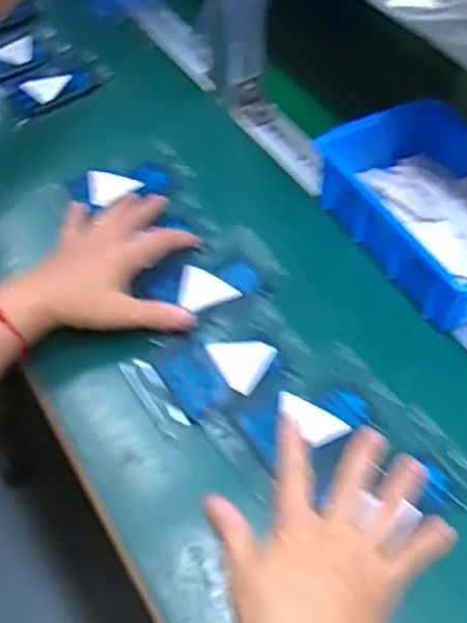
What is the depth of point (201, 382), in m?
0.533
